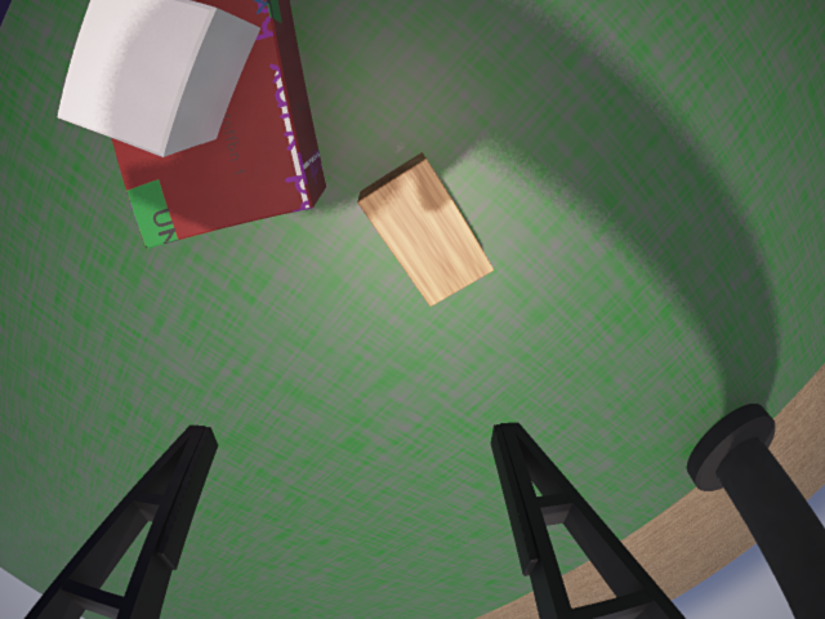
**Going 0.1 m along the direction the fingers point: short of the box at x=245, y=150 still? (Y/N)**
N.

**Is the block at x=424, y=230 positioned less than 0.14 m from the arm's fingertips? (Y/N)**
Y.

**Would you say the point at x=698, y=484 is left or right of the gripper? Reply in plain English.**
My answer: right.

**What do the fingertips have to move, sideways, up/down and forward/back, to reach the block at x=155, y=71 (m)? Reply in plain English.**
That's 0.049 m left, 0.079 m up and 0.040 m forward.

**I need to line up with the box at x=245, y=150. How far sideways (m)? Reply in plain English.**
Probably 0.039 m left.

